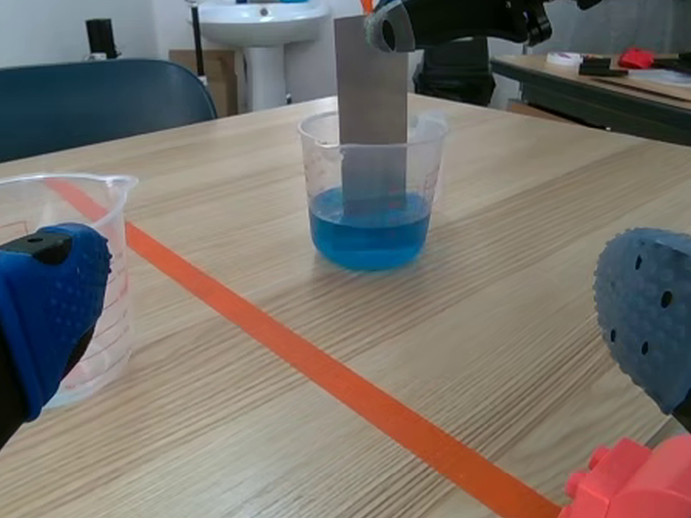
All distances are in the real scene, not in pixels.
### Find the distance between point <668, 28> and point <505, 290>. No need to be exact. Write numbers in words.
One thousand one hundred forty-four millimetres.

### In three-dimensional space, how far apart are point <417, 282> and point <255, 250>? No need to be exact. Write numbers in words.
One hundred fifteen millimetres.

### Say the depth of point <417, 282>. No need to be exact. Write numbers in words.
Three hundred eighty-four millimetres.

### Identify whichever of point <579, 151> and point <468, 57> lies farther from the camera.
Point <468, 57>.

### how far point <579, 151> from point <468, 57>
No need to be exact. Write numbers in words.
Two thousand thirty-six millimetres.

### Order point <668, 28> and point <235, 486> by distance to the camera: which is closest?
Point <235, 486>.

